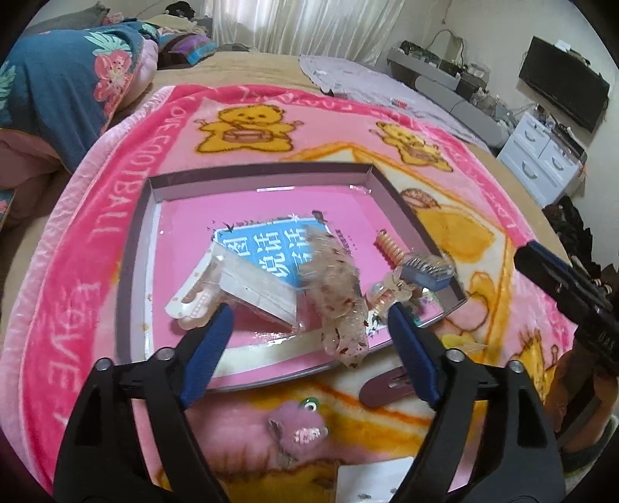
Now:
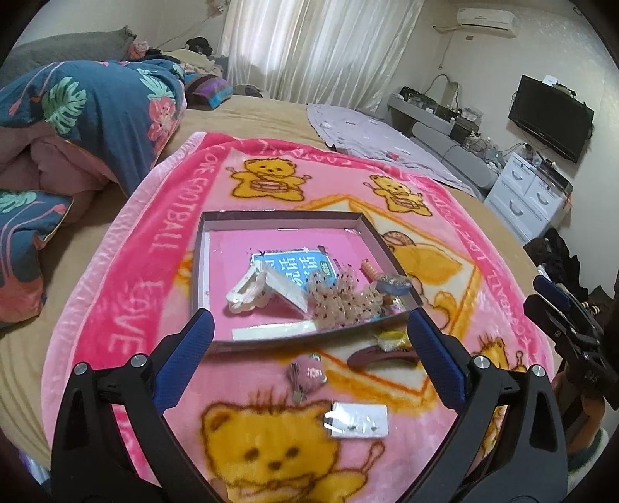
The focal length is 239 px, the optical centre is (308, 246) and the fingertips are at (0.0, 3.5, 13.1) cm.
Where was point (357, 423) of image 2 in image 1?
[371, 491]
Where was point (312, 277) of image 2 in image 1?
[303, 263]
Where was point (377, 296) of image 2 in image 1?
[404, 290]
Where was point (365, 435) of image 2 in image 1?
[381, 500]
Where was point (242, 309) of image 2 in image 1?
[194, 324]
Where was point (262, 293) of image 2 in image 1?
[222, 297]
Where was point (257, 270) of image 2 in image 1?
[216, 260]
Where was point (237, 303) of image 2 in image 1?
[184, 318]
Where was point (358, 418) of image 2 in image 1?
[374, 482]
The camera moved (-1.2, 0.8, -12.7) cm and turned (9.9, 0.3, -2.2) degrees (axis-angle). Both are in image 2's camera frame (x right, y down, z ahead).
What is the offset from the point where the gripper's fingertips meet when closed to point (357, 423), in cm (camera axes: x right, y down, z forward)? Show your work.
Same point in image 1: (371, 491)
Lens distortion: too large to triangulate
Depth ≈ 19.5 cm
Right of the camera ≈ 5.1 cm
Down from the camera ≈ 18.5 cm
Offset = (right, down, depth) - fingertips = (5.1, 18.5, 19.5) - (0.0, 3.5, 13.1) = (5.1, 15.0, 6.4) cm
Would the fingertips close on that exact spot? no
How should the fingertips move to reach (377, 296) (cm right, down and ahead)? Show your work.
Same point in image 1: (404, 290)
Lens distortion: small
Corrected for the turn = (404, 290) rotated by (-9.9, -0.3, 2.2) degrees = (405, 338)
Disparity in y = 338 - 296 = 42 px
Pixels from centre = 338 - 246 = 92 px
Depth = (focal length * move down - pixels from centre * move ahead) / disparity = (239 * 0.8 - 92 * (-12.7)) / 42 = (191.2 - (-1168.4)) / 42 = 1359.6 / 42 = 32.4 cm
Right of the camera ≈ 9.8 cm
Down from the camera ≈ 7.1 cm
Offset = (right, down, depth) - fingertips = (9.8, 7.1, 32.4) - (0.0, 3.5, 13.1) = (9.8, 3.6, 19.3) cm
Would the fingertips close on that exact spot? no
